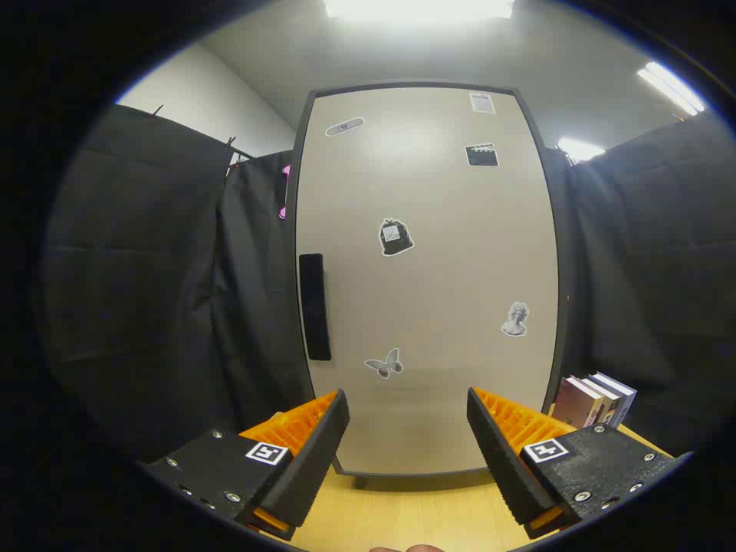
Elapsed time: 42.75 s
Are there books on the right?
Yes, a few books are standing on the right.
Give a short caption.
Robot gripper facing a stickered pale door
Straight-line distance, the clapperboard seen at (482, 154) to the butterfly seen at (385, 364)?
Roughly 34.1 cm in a straight line.
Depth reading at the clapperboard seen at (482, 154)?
The depth is 26.4 cm.
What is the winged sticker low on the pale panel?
A butterfly
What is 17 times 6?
17 times 6 is 102.
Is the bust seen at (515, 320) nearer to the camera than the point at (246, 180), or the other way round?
The bust seen at (515, 320) is nearer.
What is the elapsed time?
42.75 s
